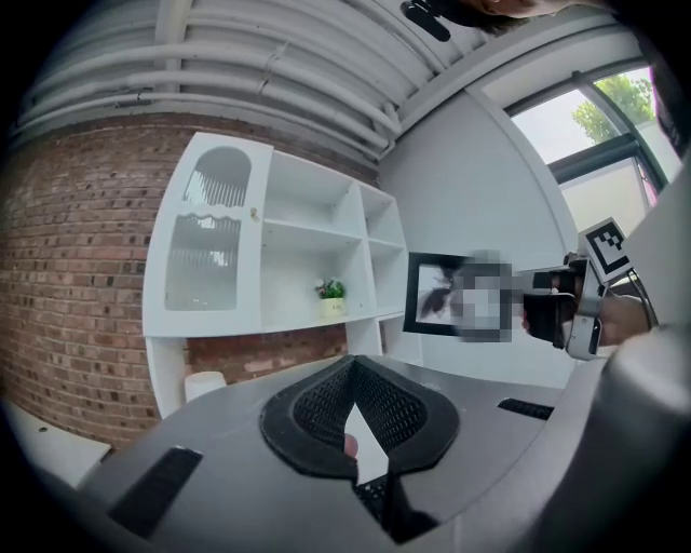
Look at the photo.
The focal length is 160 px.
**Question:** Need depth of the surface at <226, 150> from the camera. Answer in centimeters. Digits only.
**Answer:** 39.2

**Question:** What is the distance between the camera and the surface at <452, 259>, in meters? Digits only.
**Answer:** 0.208

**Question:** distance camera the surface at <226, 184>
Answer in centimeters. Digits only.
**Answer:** 38.6

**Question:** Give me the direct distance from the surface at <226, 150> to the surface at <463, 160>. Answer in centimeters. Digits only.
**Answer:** 127.7

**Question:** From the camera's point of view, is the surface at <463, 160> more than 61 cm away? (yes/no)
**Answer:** Yes.

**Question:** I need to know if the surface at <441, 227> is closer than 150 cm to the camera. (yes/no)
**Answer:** Yes.

